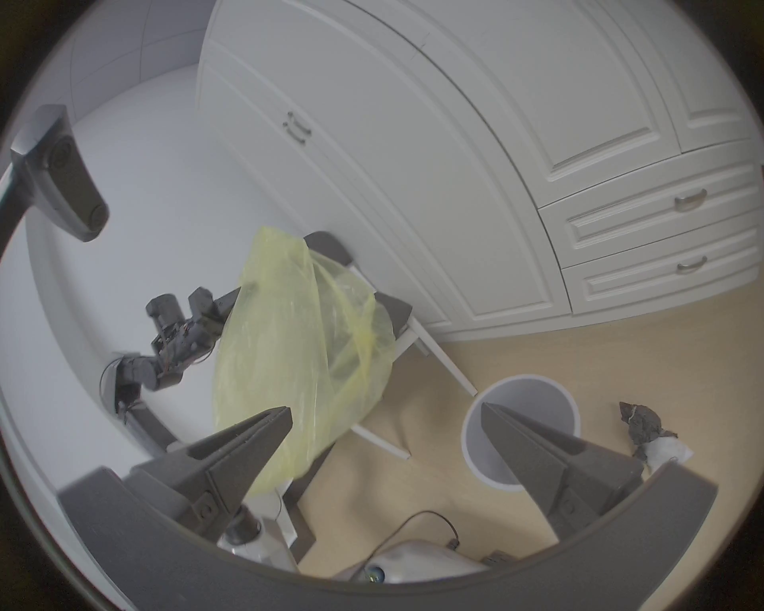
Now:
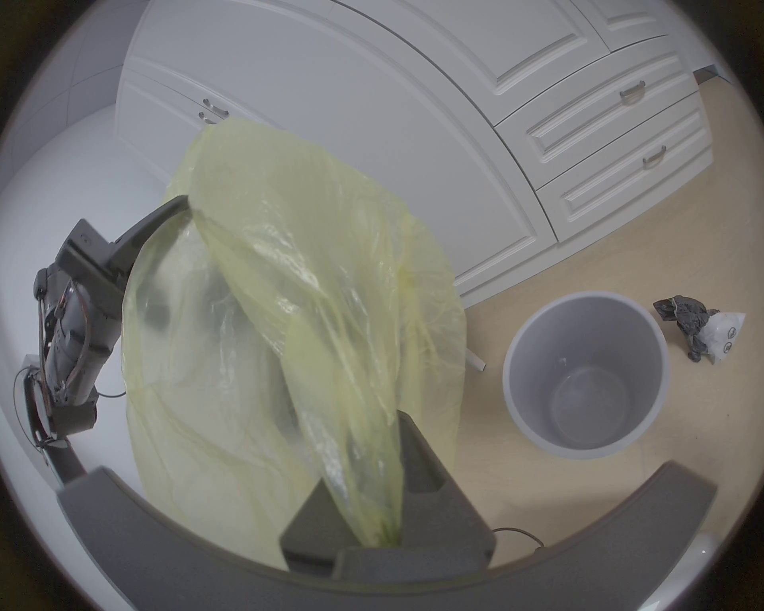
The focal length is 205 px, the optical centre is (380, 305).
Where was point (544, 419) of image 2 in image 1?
[494, 451]
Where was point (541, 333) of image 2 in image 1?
[508, 392]
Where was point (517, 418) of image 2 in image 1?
[462, 441]
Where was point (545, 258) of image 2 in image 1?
[558, 322]
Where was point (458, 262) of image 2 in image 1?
[481, 304]
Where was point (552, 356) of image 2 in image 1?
[515, 409]
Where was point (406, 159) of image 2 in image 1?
[455, 216]
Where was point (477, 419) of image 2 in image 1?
[454, 431]
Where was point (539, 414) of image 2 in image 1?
[491, 446]
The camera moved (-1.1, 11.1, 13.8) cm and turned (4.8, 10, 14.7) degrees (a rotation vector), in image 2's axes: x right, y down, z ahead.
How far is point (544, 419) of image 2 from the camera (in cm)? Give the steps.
In image 1: (494, 451)
Lens distortion: too large to triangulate
Estimated depth ≈ 30.2 cm
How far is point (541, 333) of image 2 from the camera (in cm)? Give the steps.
In image 1: (508, 392)
Lens distortion: too large to triangulate
Estimated depth ≈ 28.6 cm
